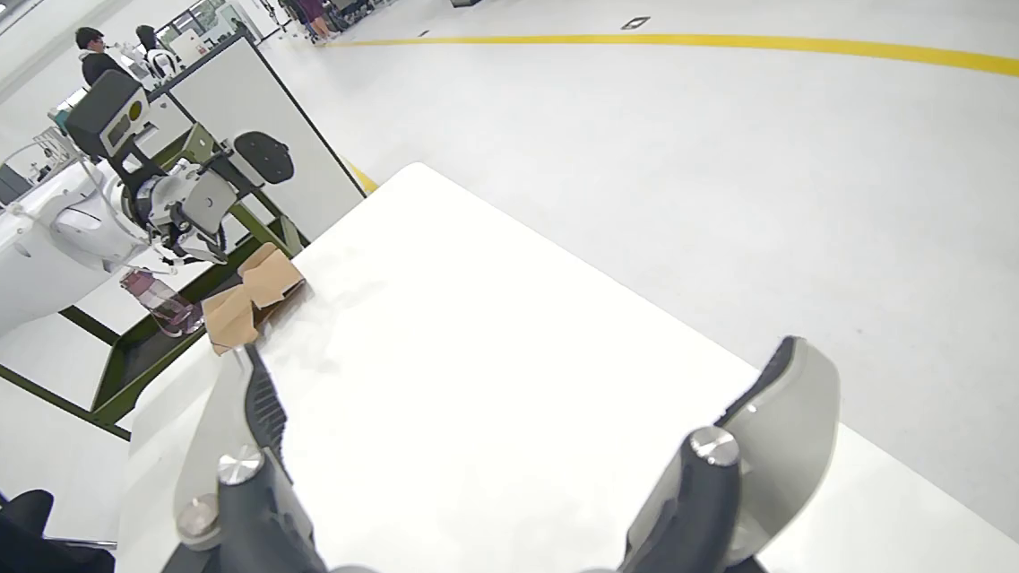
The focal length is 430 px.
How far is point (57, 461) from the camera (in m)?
1.891
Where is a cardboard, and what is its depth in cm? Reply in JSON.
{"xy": [235, 314], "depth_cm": 58.1}
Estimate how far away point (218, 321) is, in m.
0.581
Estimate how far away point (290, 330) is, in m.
0.549
